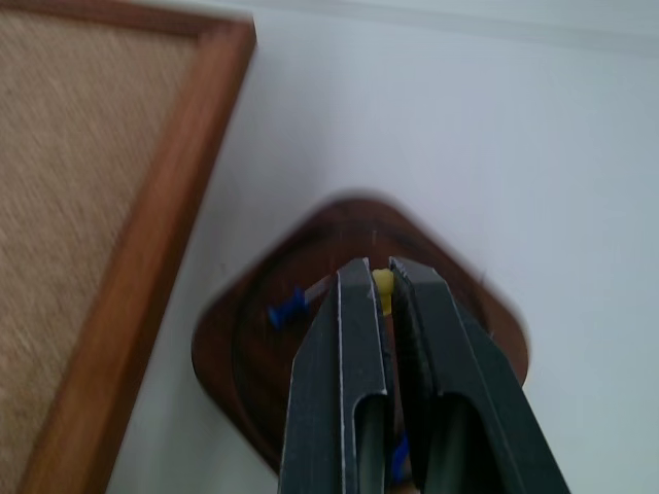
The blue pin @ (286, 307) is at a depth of 14 cm.
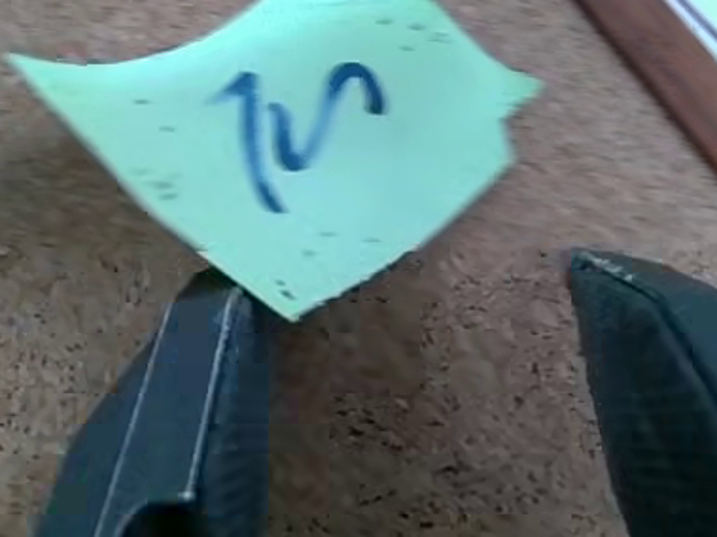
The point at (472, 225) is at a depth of 12 cm.
